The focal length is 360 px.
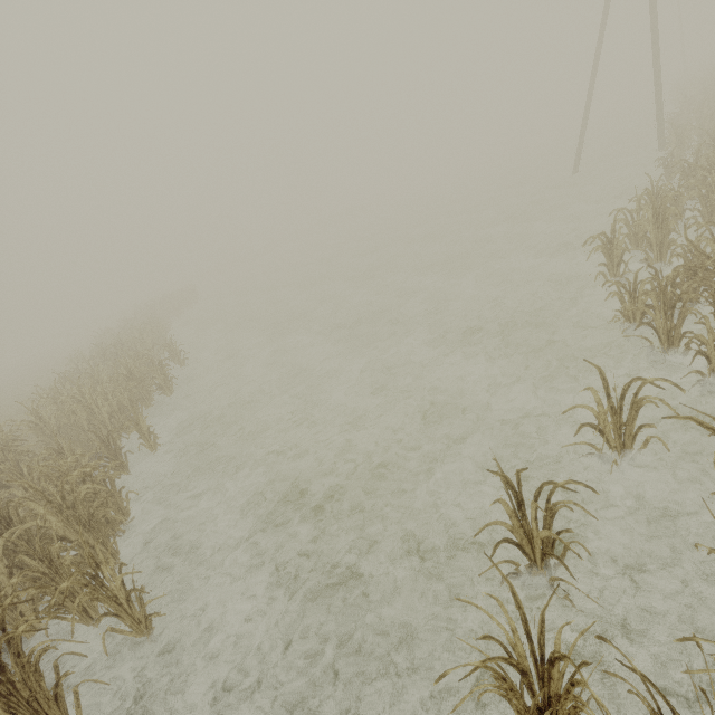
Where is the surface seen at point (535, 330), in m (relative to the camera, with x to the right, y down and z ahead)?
(4.00, -0.61, 8.03)

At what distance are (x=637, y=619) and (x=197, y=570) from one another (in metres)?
5.28

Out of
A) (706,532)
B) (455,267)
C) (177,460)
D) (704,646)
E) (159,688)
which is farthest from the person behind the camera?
(455,267)

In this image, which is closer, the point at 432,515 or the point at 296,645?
the point at 296,645

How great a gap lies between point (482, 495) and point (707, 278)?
452 centimetres

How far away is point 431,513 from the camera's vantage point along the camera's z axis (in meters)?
4.87

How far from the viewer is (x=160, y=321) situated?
22484 millimetres

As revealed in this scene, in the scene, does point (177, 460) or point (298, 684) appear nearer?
point (298, 684)

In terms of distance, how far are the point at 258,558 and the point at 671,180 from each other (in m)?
16.5

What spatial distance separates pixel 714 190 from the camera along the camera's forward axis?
7371 millimetres

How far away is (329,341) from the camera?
12.7 m

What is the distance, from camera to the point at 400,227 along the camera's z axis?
103 ft

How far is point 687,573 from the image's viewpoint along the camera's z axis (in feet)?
10.8

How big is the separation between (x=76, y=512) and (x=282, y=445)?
350 centimetres

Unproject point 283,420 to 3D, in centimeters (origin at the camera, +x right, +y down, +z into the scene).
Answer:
(-180, 153, 865)

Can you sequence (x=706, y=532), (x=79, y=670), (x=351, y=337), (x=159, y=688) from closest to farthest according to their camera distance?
(x=706, y=532) → (x=159, y=688) → (x=79, y=670) → (x=351, y=337)

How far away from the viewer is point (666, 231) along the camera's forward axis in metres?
7.03

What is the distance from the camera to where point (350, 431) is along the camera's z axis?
7.29 metres

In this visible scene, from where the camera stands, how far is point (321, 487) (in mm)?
6055

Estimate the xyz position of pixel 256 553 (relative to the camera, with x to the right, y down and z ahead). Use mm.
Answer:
(-1462, 2834, 5168)

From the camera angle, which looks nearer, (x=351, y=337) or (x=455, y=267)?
(x=351, y=337)
